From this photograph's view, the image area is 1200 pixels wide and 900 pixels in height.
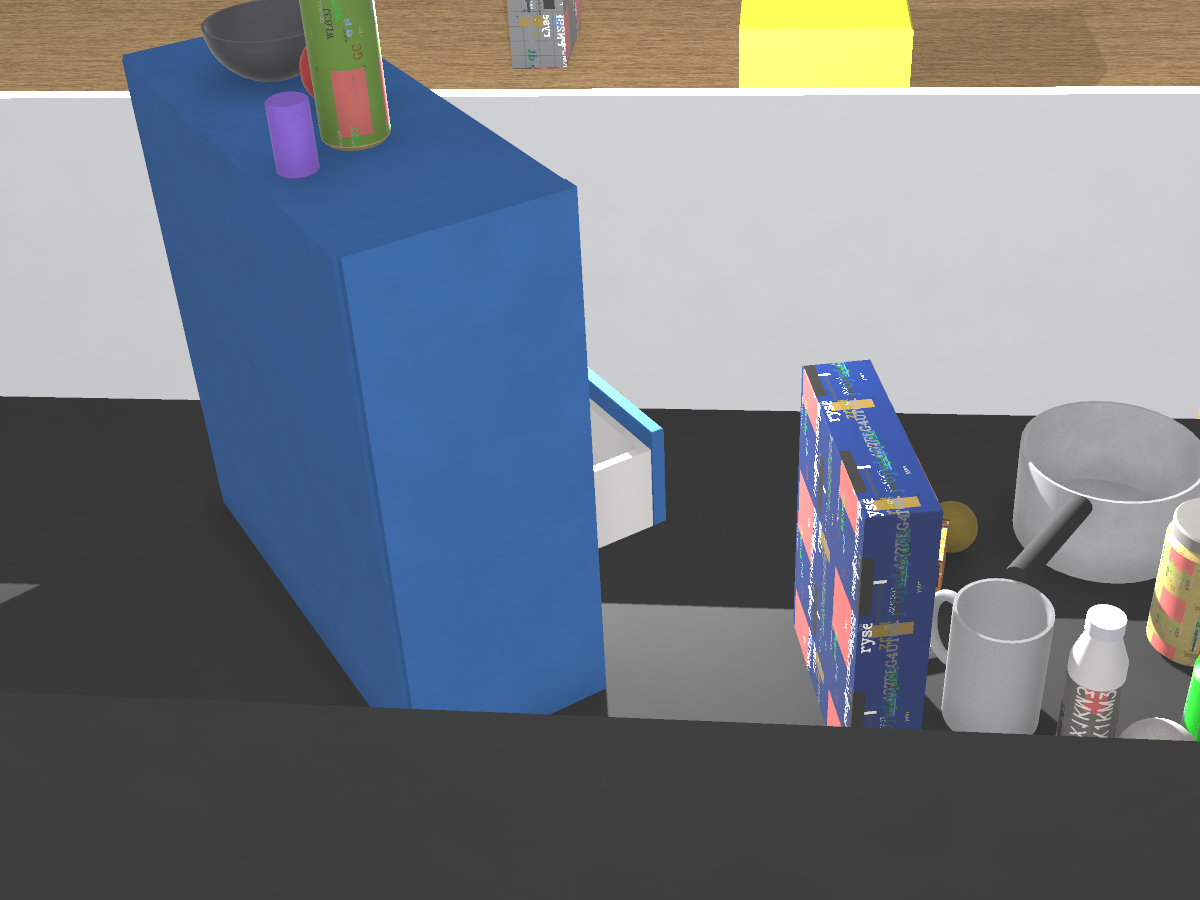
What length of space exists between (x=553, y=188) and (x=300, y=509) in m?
0.408

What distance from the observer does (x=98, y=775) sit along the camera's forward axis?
2.272ft

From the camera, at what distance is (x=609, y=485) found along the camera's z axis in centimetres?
127.4

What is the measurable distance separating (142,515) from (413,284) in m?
0.676

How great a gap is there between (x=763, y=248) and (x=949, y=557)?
40.2 cm

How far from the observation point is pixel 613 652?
4.561 ft

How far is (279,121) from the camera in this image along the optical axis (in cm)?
108.7

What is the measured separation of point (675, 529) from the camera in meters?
1.535

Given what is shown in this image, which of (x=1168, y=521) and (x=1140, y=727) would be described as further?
(x=1168, y=521)

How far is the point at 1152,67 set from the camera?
4074 mm

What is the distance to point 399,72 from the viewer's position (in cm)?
128.0

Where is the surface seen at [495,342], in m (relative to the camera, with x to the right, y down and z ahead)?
(-0.075, -0.077, 1.106)

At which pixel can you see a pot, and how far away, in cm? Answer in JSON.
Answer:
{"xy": [1101, 468], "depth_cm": 155.7}

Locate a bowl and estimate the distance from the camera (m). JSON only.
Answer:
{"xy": [258, 27], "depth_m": 1.316}

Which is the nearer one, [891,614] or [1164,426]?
[891,614]

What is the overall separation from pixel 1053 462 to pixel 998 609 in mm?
313

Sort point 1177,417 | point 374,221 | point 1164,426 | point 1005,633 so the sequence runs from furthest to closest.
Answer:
point 1177,417 > point 1164,426 > point 1005,633 > point 374,221

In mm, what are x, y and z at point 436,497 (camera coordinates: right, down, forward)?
(-122, 35, 1146)

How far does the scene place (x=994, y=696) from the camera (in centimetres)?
124.2
